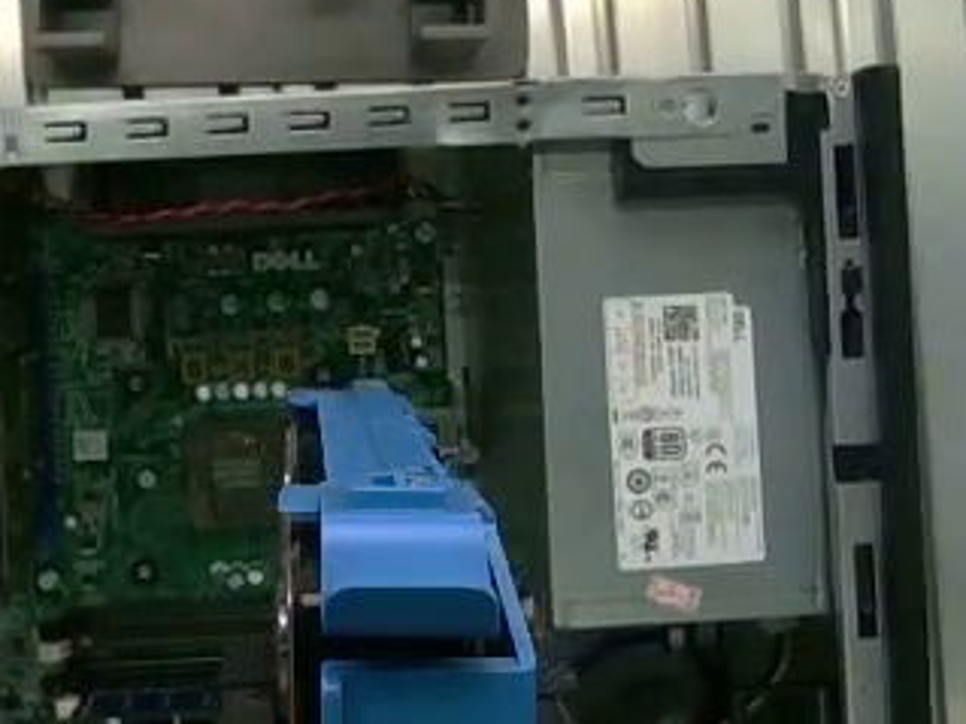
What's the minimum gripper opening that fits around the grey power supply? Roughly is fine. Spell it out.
eight centimetres
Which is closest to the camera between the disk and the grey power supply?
the disk
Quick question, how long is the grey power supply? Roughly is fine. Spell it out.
twelve centimetres
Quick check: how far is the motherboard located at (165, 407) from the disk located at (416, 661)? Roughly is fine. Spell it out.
thirty-seven centimetres
